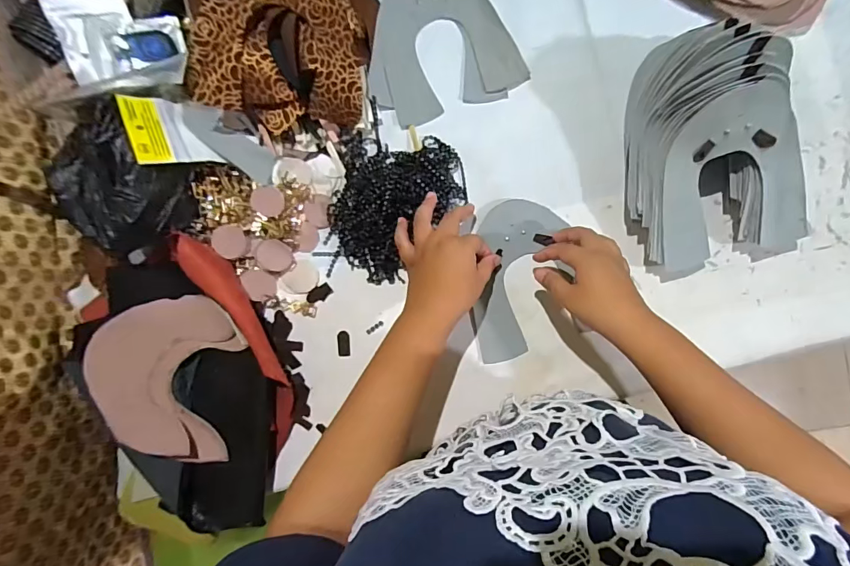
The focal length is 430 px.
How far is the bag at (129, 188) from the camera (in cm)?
43.9
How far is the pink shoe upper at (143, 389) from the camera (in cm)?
45.3
